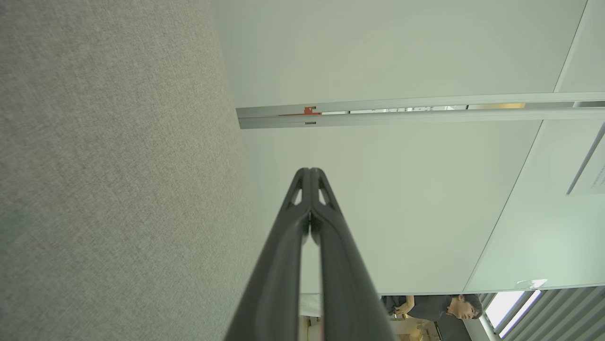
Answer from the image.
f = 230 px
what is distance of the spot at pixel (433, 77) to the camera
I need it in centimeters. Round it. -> That's 60 centimeters.
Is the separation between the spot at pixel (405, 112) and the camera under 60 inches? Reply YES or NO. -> YES
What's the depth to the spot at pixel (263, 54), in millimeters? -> Estimated at 641 millimeters.
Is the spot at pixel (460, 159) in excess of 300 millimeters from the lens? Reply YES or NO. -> YES
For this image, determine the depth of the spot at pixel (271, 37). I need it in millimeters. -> Its depth is about 611 millimeters.
